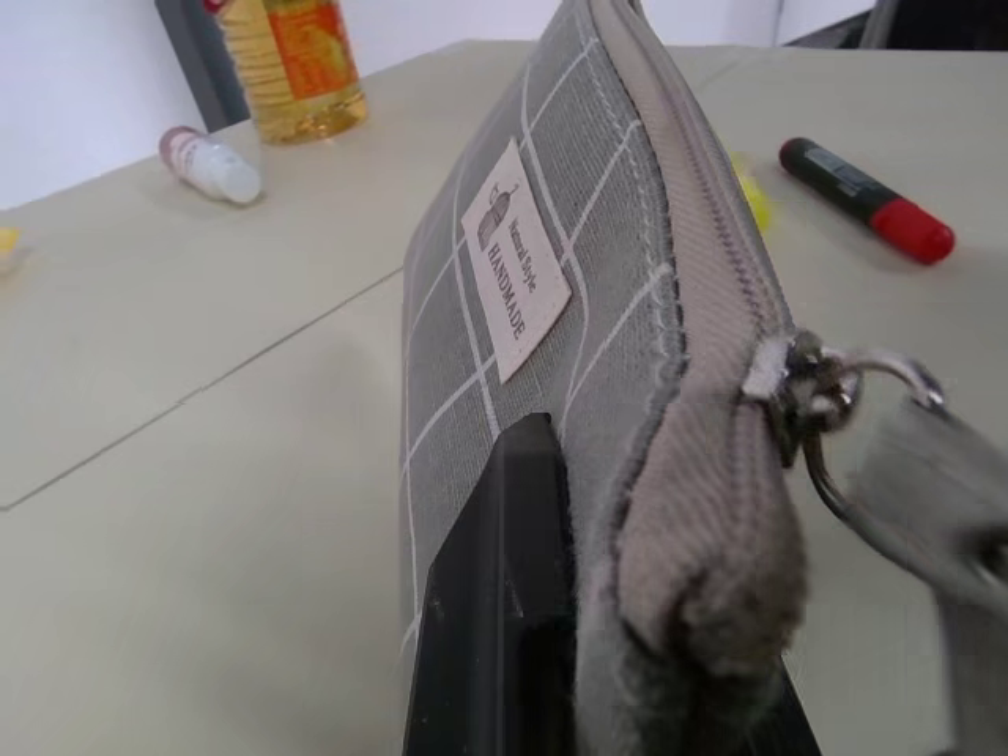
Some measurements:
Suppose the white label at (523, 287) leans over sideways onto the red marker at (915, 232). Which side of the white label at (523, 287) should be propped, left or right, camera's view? right
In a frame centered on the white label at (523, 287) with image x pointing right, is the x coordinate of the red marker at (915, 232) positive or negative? positive
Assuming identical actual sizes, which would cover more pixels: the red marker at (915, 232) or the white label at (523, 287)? the white label
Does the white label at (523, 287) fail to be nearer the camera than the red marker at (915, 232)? no
